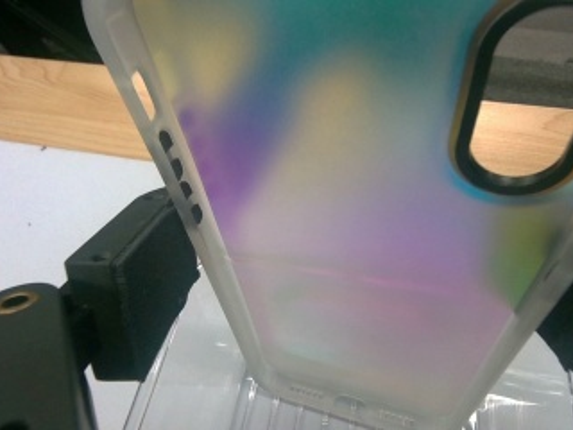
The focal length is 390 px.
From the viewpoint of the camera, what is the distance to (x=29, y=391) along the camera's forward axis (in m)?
0.05

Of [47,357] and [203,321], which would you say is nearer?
[47,357]

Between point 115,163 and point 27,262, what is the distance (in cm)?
6.9

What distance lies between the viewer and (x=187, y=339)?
174 millimetres

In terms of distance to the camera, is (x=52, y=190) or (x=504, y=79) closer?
(x=52, y=190)

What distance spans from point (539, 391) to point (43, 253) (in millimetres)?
237

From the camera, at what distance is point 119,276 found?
69 mm

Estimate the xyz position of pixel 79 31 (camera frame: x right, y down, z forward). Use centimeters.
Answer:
(-70.8, -63.2, 138.0)

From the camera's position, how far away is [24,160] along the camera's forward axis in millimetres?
248

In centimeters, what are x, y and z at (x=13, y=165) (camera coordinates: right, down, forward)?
(-16.5, -3.0, 24.7)

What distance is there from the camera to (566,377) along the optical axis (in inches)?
5.66

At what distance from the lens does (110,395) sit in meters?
0.17

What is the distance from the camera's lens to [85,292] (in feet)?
0.23

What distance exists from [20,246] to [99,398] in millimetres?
99

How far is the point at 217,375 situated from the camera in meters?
0.16

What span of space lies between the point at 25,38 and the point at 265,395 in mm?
1586

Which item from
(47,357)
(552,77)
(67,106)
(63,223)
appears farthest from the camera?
(552,77)
